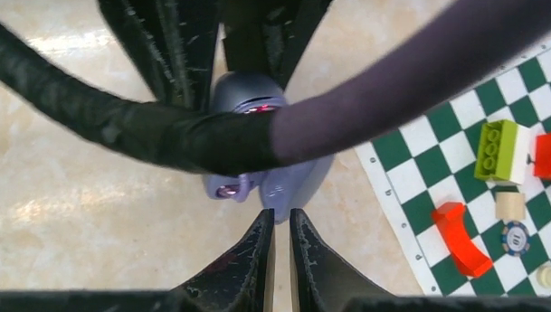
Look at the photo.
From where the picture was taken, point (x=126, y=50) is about 6.6 inches away.
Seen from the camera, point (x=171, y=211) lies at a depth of 13.5 inches.
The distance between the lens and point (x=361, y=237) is 15.1 inches.
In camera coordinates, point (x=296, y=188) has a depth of 6.2 inches.
